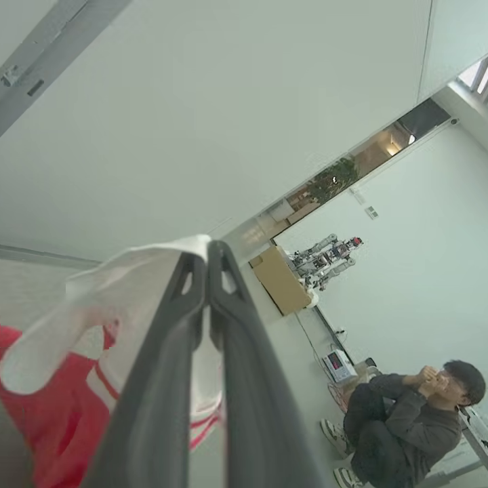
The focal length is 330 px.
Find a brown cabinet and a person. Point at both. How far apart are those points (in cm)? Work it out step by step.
Brown cabinet: pixel (280, 280), depth ~ 300.1 cm
Person: pixel (399, 420), depth ~ 162.5 cm
Offset in the image plane ~ 57.7 cm
Depth offset = 300.1 - 162.5 = 137.6 cm
Distance = sqrt(offset in the image plane**2 + depth offset**2) = sqrt(57.7**2 + 137.6**2) = 149.2 cm
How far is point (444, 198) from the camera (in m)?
3.88
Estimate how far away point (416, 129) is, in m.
4.29
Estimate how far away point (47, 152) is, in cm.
64.3
